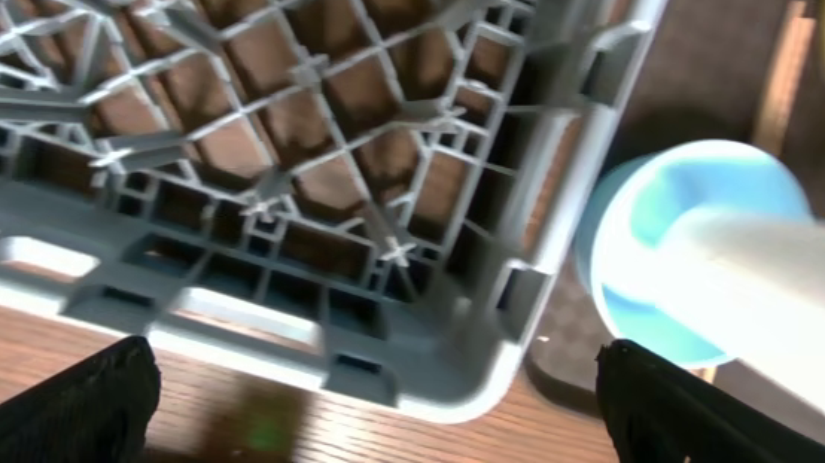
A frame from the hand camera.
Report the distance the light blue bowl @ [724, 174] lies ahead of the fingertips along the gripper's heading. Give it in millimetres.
Depth-wise, along the approach, the light blue bowl @ [724, 174] lies in front of the fingers by 166 millimetres.

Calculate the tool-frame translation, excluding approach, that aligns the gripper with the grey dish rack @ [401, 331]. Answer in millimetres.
The sideways and vertical offset from the gripper's axis to the grey dish rack @ [401, 331] is 14 millimetres right and 89 millimetres down.

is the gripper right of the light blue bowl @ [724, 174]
No

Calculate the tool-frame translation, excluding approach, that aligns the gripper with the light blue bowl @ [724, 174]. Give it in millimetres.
To center the light blue bowl @ [724, 174] on the tool axis, the gripper moves 189 millimetres right and 31 millimetres down.

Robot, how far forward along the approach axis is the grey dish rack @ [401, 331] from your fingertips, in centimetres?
Moving straight along its axis, the tool tip reaches the level of the grey dish rack @ [401, 331] after 11 centimetres.

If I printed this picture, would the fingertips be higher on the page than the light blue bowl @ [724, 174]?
No.

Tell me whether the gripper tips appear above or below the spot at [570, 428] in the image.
In the image, the gripper tips are above the spot at [570, 428].

